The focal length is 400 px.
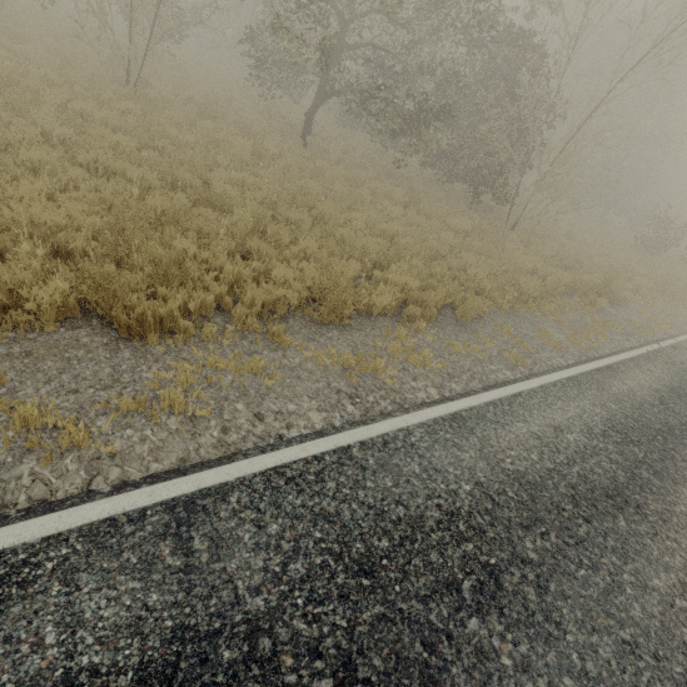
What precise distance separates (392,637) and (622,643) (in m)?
2.09

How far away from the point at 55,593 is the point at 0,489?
1.00m

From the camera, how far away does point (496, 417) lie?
549 centimetres

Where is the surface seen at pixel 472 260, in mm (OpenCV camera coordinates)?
(3441, -2200, 10828)

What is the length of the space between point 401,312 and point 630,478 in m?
4.23

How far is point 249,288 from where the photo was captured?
18.2ft

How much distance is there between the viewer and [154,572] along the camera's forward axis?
2.61m

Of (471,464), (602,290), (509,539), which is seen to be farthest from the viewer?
(602,290)

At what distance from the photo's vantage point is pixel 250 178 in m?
9.73

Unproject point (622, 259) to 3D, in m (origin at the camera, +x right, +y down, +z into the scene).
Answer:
(14.32, -4.29, 20.90)

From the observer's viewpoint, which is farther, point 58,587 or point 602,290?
point 602,290

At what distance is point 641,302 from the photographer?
49.0 feet

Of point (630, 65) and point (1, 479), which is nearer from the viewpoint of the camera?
point (1, 479)

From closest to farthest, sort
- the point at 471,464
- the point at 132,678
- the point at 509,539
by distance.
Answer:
1. the point at 132,678
2. the point at 509,539
3. the point at 471,464

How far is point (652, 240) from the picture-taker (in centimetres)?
2523

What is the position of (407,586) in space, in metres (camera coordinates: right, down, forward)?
(0.50, 1.90, 3.09)

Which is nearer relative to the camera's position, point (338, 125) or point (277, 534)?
point (277, 534)

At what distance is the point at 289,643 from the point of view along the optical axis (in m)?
2.52

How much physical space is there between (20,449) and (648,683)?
527cm

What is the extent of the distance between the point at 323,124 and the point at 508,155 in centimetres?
970

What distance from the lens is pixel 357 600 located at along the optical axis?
9.46ft

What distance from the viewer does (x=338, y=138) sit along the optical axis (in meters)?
18.7

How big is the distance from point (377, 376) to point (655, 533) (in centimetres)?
366
